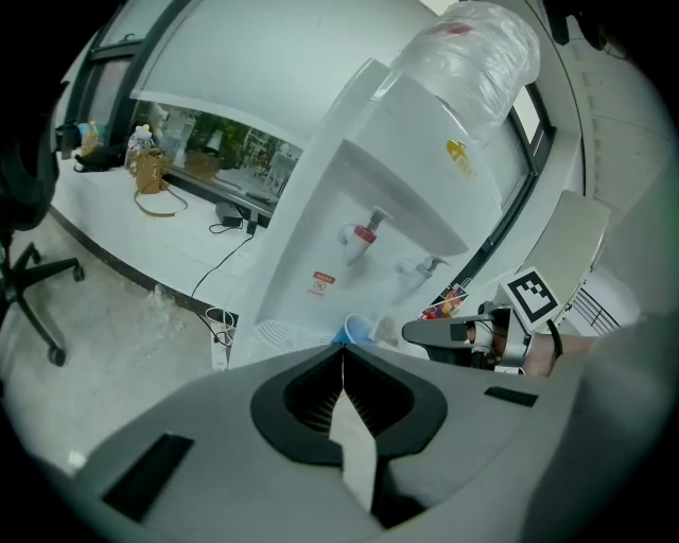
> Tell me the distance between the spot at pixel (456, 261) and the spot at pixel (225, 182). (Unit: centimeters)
117.1 centimeters
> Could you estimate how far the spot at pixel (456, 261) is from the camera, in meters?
0.240 meters
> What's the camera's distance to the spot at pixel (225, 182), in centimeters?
78.2 centimeters
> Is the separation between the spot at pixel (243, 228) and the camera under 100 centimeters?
yep
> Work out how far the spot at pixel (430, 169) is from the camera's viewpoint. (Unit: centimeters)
14.8 centimeters
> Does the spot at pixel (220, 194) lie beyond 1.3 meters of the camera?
nope
